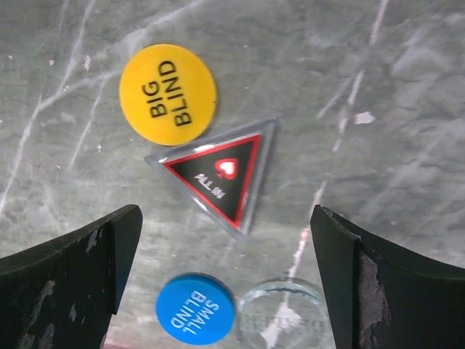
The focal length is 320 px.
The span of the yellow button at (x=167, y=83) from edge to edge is 5.0 centimeters.
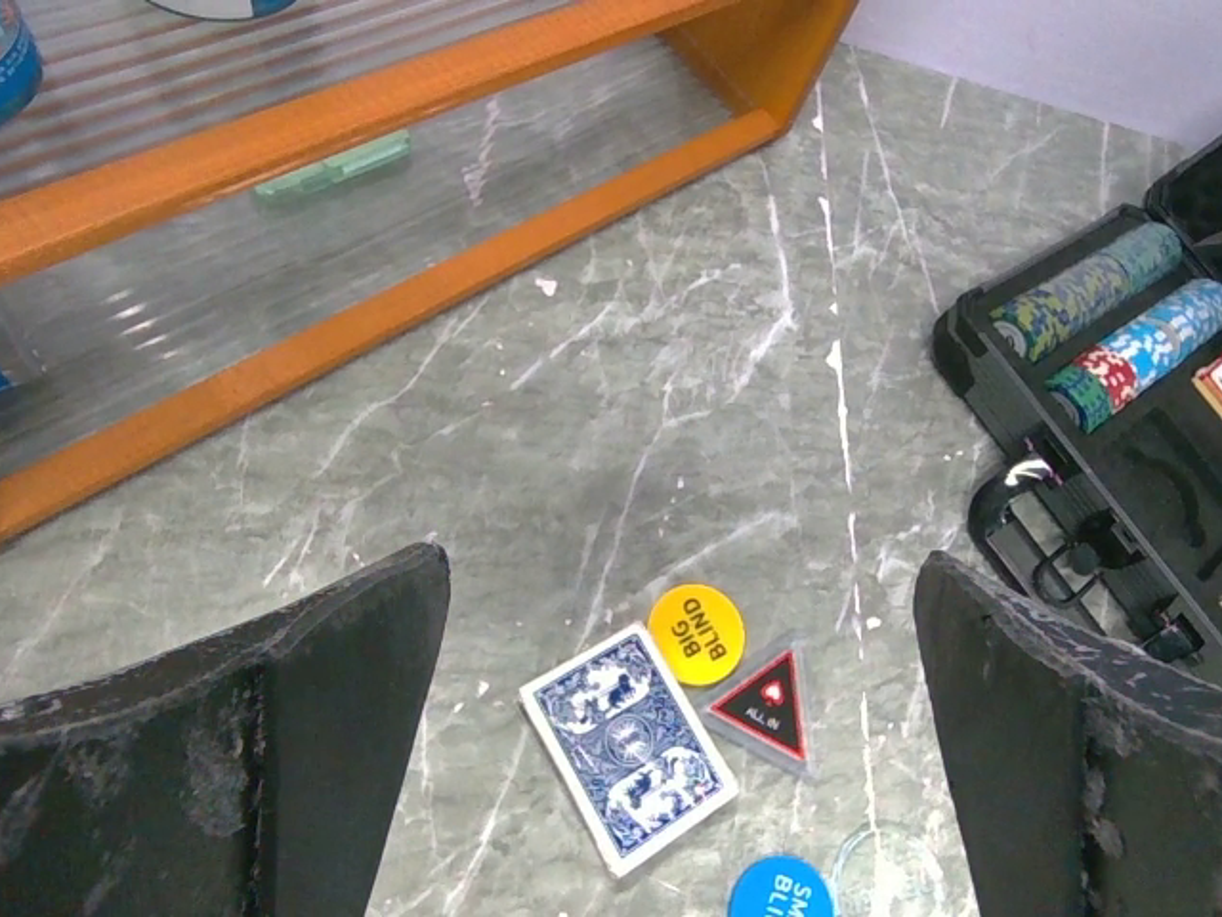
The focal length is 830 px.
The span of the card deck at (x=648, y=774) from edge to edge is 6.4 centimeters.
